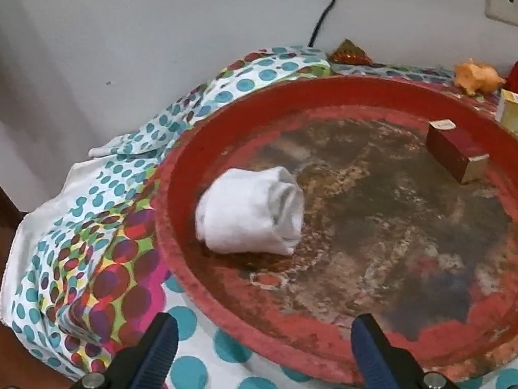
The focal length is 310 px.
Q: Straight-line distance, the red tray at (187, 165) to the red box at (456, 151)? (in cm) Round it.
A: Around 24 centimeters
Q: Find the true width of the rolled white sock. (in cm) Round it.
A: Around 5 centimeters
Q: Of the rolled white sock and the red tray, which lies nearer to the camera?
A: The rolled white sock
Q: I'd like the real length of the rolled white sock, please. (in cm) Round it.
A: Around 8 centimeters
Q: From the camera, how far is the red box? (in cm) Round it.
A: Around 23 centimeters
